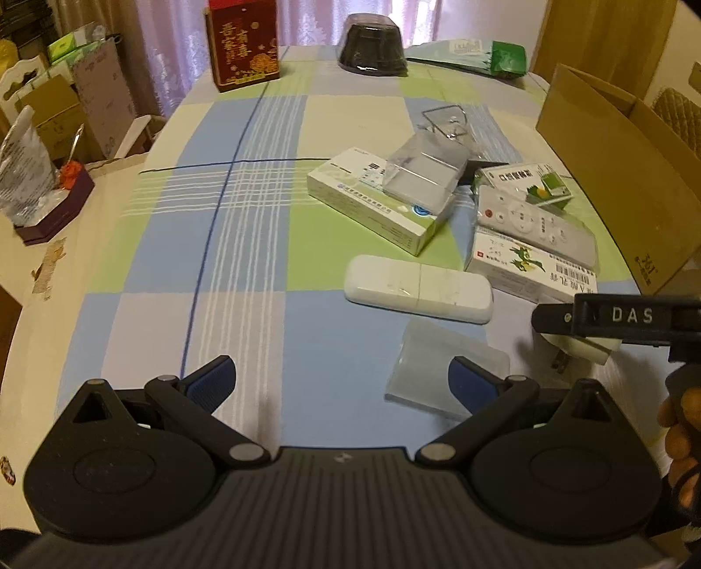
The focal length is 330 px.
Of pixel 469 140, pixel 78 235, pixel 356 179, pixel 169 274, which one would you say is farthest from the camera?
pixel 78 235

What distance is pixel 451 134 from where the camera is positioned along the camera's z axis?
1.116 feet

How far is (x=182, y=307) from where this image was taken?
230mm

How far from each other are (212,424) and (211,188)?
11.46 inches

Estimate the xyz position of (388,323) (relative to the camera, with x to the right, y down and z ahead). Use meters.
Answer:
(0.032, 0.031, 0.231)

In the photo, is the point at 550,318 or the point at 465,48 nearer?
the point at 550,318

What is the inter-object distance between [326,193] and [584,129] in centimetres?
35.7

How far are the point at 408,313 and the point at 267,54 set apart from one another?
1.502 ft

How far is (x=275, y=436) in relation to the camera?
7.15 inches

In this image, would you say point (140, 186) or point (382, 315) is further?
point (140, 186)

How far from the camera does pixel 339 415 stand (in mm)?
192

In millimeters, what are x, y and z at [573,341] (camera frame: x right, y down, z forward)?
(151, 41, 173)

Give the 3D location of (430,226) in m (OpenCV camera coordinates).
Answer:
(0.070, -0.043, 0.256)

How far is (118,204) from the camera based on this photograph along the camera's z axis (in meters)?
0.68

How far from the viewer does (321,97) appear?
426 millimetres

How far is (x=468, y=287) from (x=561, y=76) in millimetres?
385

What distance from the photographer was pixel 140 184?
0.32m

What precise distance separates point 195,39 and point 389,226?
152.1 cm

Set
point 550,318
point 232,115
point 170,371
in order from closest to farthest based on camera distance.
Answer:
point 550,318
point 170,371
point 232,115

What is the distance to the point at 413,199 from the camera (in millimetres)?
267

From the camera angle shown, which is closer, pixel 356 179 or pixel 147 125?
pixel 356 179

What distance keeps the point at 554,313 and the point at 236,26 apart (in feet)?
1.72

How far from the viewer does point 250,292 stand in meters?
0.24
